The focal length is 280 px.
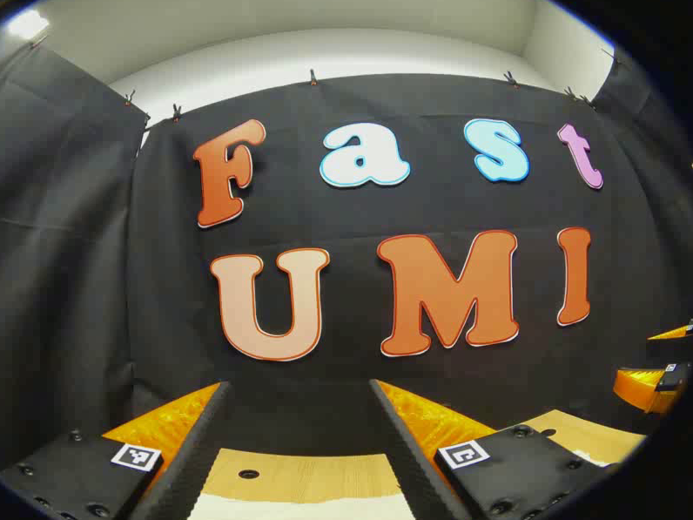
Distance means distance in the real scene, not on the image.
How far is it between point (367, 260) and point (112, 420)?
80.3 centimetres

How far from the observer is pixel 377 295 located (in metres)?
0.603

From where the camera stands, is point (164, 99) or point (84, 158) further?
point (164, 99)

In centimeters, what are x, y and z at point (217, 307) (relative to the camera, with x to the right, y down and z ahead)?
(-32.7, 13.8, 64.6)

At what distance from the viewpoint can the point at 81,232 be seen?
0.434 meters

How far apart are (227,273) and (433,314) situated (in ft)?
1.633

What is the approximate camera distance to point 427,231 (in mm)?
629

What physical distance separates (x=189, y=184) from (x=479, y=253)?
809mm

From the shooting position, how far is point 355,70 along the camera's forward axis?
833 mm

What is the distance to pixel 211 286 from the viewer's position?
2.160ft

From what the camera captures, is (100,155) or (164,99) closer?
(100,155)

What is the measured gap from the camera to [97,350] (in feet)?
1.408

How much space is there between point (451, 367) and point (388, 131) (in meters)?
0.707

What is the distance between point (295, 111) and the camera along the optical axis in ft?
2.407

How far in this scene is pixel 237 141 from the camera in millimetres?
693

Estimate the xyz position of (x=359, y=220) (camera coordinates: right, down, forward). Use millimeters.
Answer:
(33, -102, 635)

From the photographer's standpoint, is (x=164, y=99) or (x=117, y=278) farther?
(x=164, y=99)
